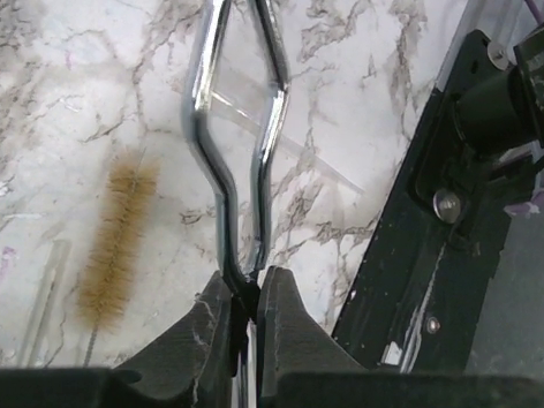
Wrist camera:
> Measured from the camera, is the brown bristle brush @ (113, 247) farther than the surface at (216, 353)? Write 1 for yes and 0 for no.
1
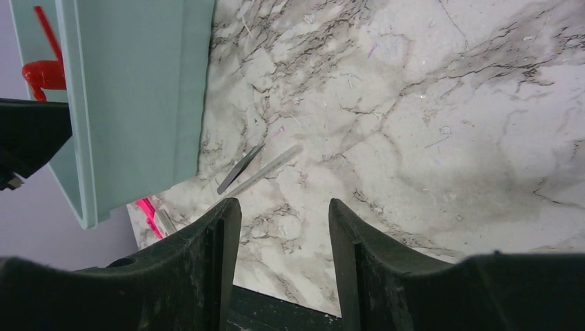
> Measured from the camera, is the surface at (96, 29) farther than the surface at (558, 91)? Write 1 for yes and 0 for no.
1
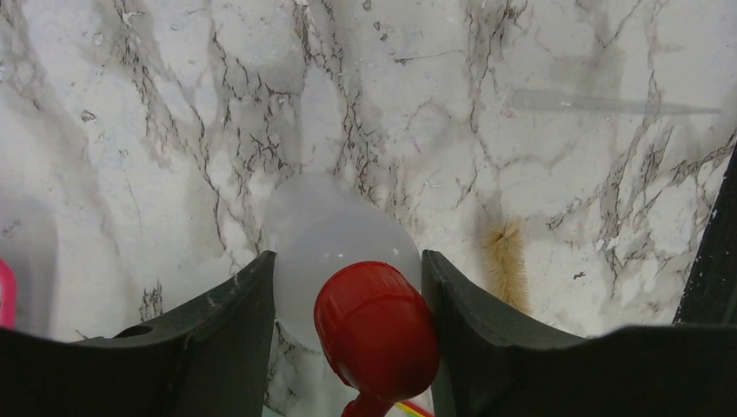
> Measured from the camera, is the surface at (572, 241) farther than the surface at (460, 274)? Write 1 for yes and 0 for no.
1
